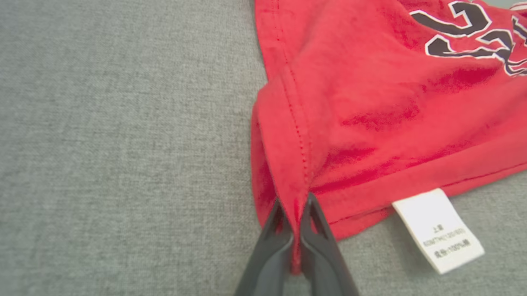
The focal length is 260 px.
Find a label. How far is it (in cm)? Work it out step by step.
Position in the image: (437, 229)
Opposite edges: (414, 196), (463, 265)
Size in the image = sqrt((463 - 414)^2 + (265 - 196)^2) = 85 px
Real size ≈ 3.5 cm
Distance = focal length * real size / size in the image = 260 * 3.5 / 85 = 10.7 cm
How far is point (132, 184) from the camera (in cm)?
9.8
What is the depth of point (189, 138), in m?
0.114
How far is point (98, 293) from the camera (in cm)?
7.9
